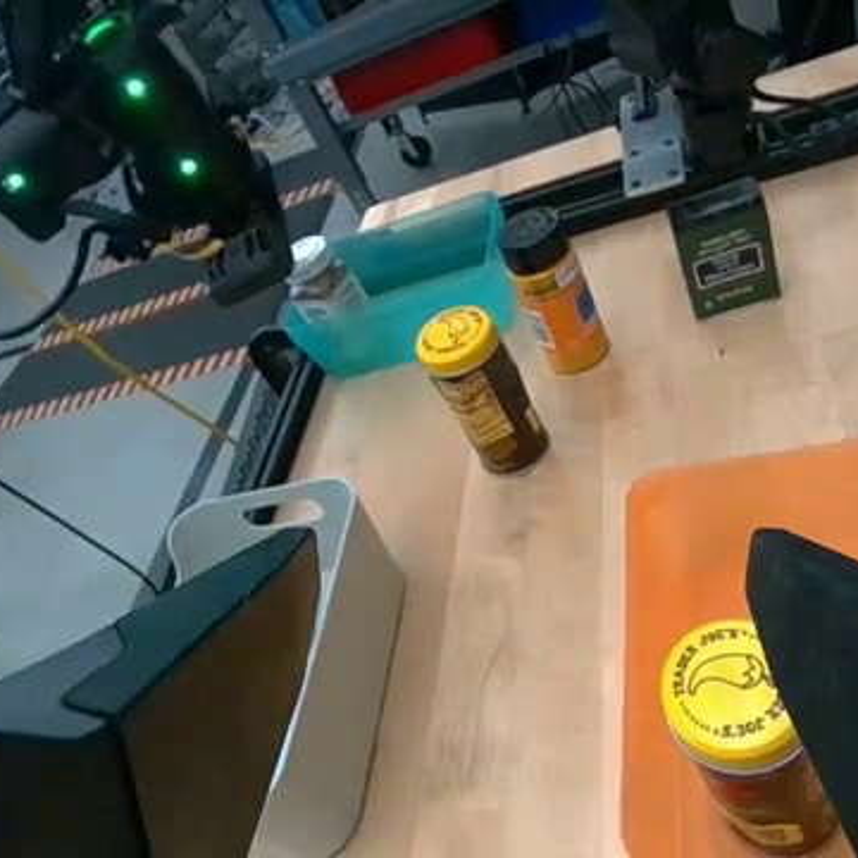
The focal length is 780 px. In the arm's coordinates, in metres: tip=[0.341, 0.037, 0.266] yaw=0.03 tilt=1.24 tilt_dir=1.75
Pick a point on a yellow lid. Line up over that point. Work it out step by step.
Yellow lid: pixel (728, 713)
Where the gripper would land: below the picture
Error right in the picture: about 0.012 m
Error up in the picture: about 0.058 m
Picture right, in the arm's axes = (cos(yaw), sin(yaw)) = (cos(0.03), sin(0.03)) = (1.000, 0.030)
Picture up, in the arm's axes = (-sin(yaw), cos(yaw)) = (-0.030, 1.000)
Move = error right * picture right + error up * picture up = 0.012 * (1.000, 0.030) + 0.058 * (-0.030, 1.000) = (0.010, 0.058) m
New position = tip + move = (0.341, 0.037) + (0.010, 0.058) = (0.351, 0.095) m
Distance to move = sqrt(0.010^2 + 0.058^2) = 0.059 m
Lined up already (within 0.02 m)? 0.059 >= 0.02, so no
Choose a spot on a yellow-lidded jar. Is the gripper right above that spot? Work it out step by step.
Yellow-lidded jar: pixel (463, 349)
Where the gripper would land: below the picture
Error right in the picture: about -0.077 m
Error up in the picture: about 0.299 m
Picture right, in the arm's axes = (cos(yaw), sin(yaw)) = (cos(0.03), sin(0.03)) = (1.000, 0.030)
Picture up, in the arm's axes = (-sin(yaw), cos(yaw)) = (-0.030, 1.000)
Move = error right * picture right + error up * picture up = -0.077 * (1.000, 0.030) + 0.299 * (-0.030, 1.000) = (-0.086, 0.297) m
New position = tip + move = (0.341, 0.037) + (-0.086, 0.297) = (0.255, 0.334) m
Distance to move = sqrt((-0.086)^2 + 0.297^2) = 0.309 m
Lined up (within 0.02 m)? 0.309 >= 0.02, so no
